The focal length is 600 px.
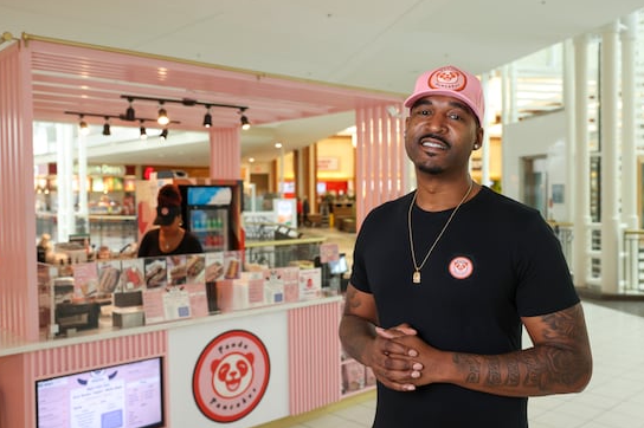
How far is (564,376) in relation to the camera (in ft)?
4.61

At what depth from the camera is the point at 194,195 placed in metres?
7.99

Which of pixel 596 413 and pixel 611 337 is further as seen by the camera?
pixel 611 337

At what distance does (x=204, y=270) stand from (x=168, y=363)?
2.36 feet

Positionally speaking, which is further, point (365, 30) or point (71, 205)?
point (71, 205)

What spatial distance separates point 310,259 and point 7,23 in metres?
5.01

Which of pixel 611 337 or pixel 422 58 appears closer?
pixel 611 337

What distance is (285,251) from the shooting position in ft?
16.9

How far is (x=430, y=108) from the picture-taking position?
1.55 metres

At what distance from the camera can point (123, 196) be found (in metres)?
28.3

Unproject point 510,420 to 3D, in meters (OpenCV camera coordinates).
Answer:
(0.47, 0.51, 1.50)

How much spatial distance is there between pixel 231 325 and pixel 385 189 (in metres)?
2.30

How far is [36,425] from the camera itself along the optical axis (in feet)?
11.4

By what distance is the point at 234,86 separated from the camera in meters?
4.89

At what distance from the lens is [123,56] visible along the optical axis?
3.91 m

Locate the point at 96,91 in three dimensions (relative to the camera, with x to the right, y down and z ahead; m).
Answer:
(-2.22, -1.21, 5.95)

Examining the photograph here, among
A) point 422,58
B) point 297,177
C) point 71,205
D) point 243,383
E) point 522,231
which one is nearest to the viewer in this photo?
point 522,231

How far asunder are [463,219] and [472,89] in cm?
33

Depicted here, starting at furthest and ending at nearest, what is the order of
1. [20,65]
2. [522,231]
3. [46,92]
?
[46,92], [20,65], [522,231]

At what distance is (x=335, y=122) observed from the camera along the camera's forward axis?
19.4 m

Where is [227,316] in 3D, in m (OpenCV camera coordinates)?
(-0.67, 0.73, 4.31)

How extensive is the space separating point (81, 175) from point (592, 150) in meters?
14.0

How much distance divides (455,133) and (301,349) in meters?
3.59
